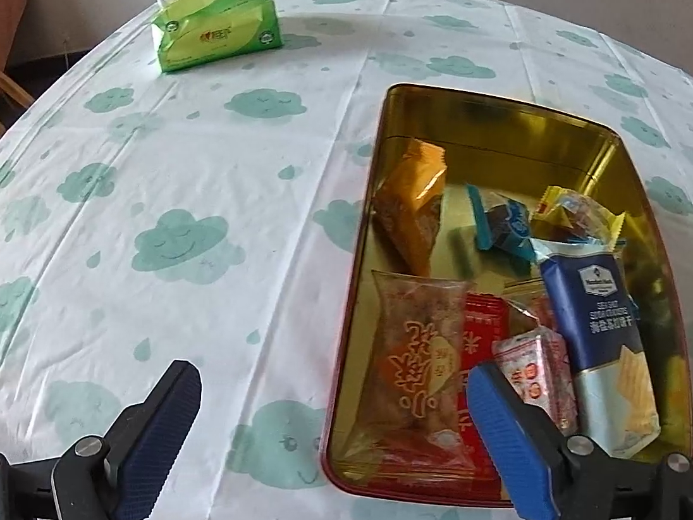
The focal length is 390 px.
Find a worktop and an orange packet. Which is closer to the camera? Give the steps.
Worktop: at (223, 185), depth ≈ 25.9 cm
Orange packet: at (411, 205), depth ≈ 19.2 cm
Depths: 19.2 < 25.9
Closer to the camera: orange packet
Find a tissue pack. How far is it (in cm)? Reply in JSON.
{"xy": [216, 28], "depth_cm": 32.6}
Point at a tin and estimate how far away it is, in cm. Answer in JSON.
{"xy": [494, 116], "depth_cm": 23.9}
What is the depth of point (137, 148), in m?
0.288
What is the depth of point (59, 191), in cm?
27.0
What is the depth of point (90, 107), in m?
0.335
